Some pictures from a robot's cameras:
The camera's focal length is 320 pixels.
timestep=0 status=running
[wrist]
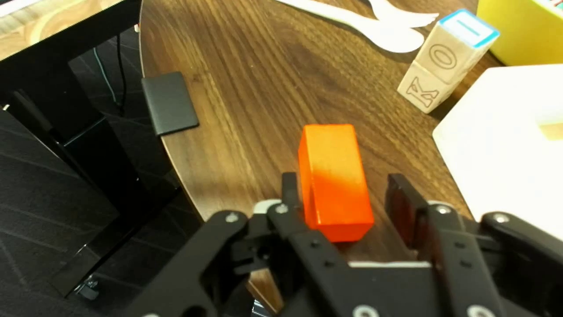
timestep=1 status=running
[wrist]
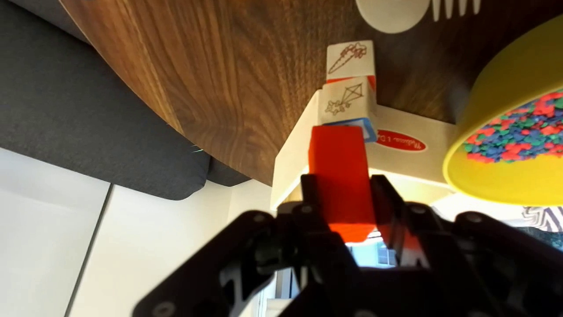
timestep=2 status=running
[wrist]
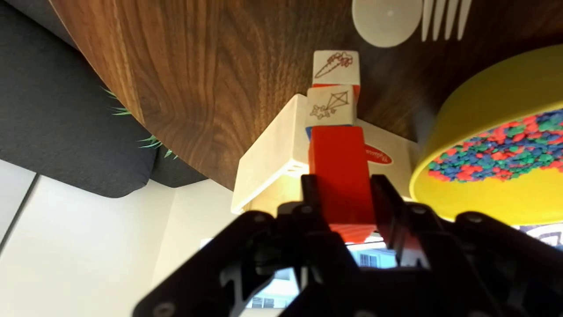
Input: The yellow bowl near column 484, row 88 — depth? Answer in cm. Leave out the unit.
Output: 19.3
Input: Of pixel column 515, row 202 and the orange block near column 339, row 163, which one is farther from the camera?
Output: pixel column 515, row 202
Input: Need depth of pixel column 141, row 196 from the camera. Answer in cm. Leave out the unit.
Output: 151.4
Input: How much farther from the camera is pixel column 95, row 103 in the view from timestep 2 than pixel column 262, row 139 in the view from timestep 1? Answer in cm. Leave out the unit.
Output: 77.5
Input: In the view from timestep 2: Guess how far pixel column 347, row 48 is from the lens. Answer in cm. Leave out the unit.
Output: 21.3
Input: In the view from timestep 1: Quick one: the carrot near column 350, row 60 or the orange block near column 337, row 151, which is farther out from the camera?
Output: carrot
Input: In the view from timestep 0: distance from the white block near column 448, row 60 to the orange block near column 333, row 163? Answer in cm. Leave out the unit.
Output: 10.7
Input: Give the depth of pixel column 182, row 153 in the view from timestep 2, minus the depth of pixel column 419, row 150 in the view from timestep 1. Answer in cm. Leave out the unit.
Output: 10.2
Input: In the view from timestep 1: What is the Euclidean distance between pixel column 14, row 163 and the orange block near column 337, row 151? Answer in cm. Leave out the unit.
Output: 142.7
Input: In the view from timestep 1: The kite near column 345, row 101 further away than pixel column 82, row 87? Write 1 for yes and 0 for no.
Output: 0
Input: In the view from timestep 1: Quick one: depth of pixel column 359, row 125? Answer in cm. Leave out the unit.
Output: 19.2
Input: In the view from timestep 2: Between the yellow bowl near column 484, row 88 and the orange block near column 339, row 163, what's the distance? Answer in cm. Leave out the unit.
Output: 10.4
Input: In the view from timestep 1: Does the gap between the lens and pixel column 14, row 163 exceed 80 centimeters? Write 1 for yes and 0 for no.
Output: 1
